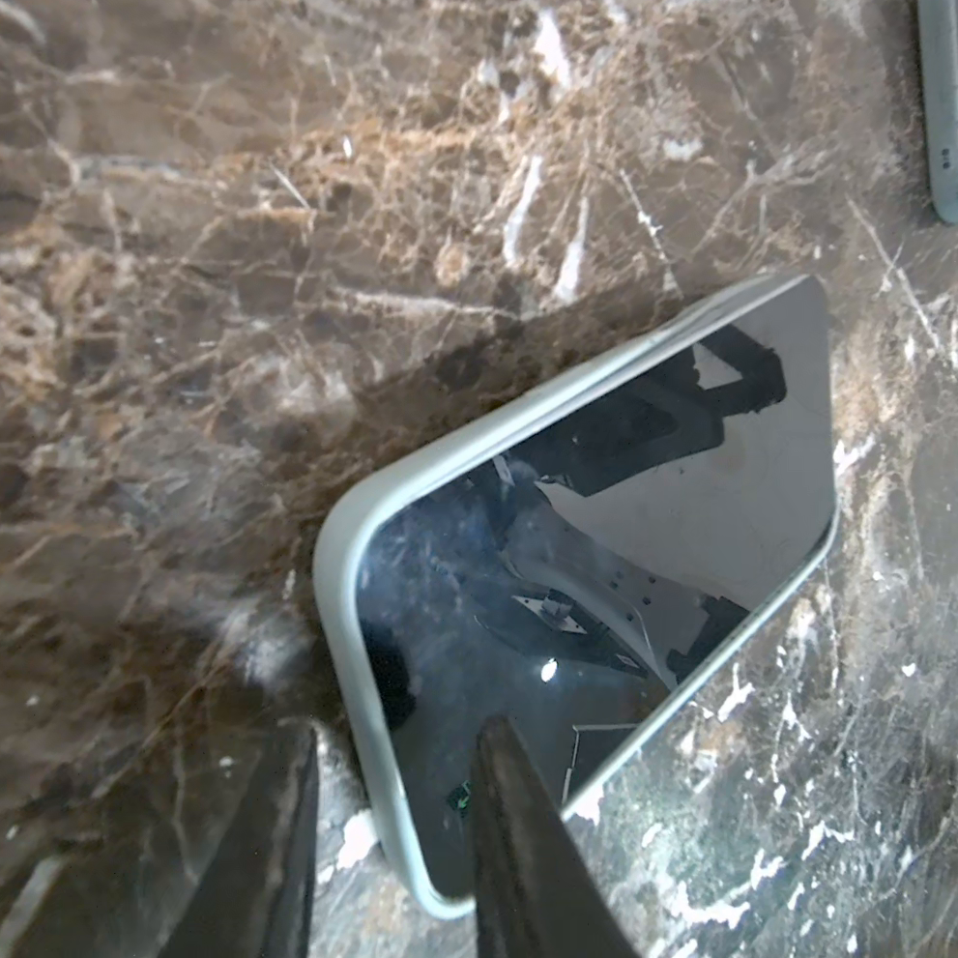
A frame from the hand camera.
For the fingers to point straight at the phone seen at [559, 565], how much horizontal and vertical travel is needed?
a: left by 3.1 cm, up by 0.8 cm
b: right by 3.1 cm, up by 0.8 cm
b: right by 3.1 cm, up by 0.8 cm
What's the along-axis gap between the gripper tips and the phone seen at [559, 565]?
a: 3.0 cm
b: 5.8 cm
a: 3.0 cm
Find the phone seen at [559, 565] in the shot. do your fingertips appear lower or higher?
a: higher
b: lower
b: lower
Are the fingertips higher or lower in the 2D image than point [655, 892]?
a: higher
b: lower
a: higher
